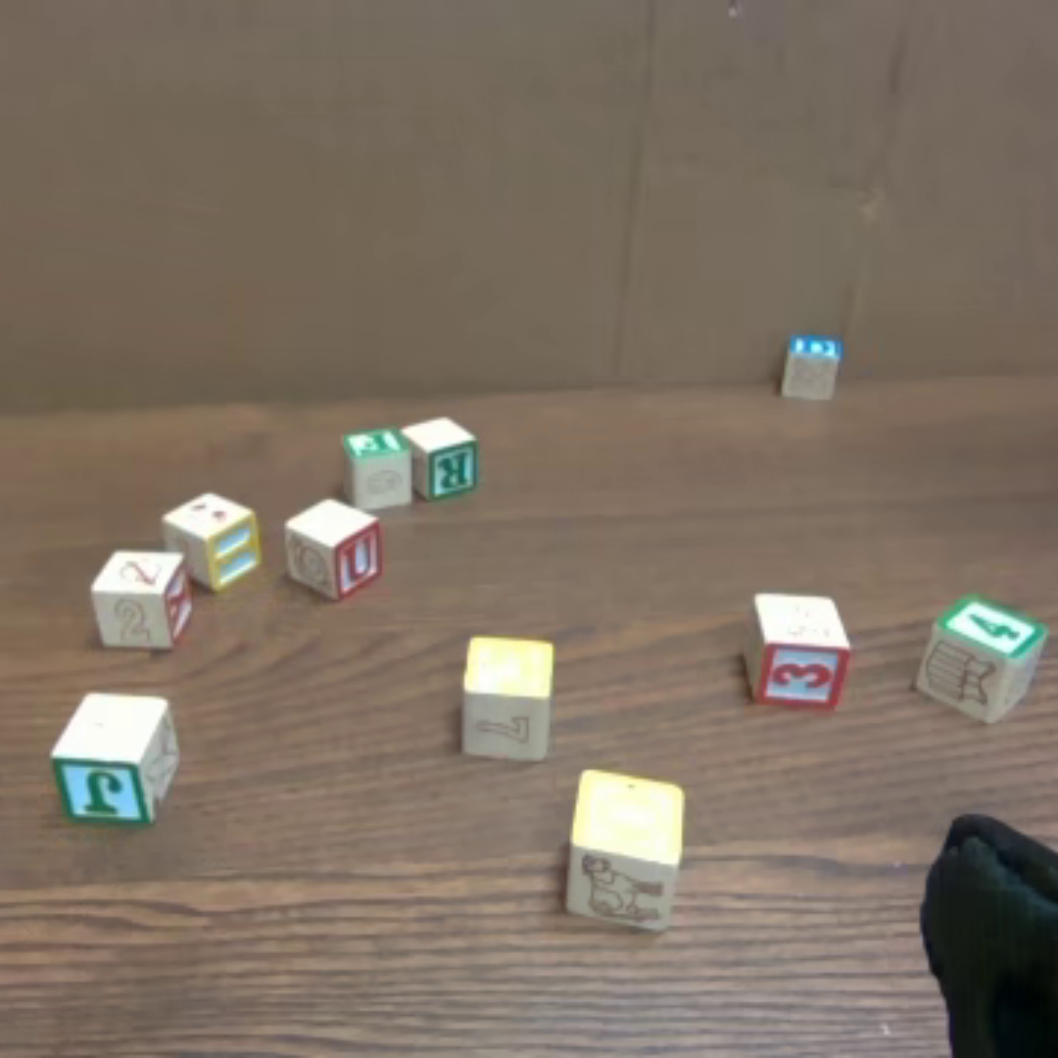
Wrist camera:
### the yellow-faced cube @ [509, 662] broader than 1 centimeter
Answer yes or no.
Yes

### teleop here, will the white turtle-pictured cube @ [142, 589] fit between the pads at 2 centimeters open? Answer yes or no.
No

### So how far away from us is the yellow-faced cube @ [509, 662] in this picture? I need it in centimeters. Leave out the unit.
33.6

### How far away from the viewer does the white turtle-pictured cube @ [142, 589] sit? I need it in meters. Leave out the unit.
0.383

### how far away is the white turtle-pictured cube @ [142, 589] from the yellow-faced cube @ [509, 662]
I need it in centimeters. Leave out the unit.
15.2

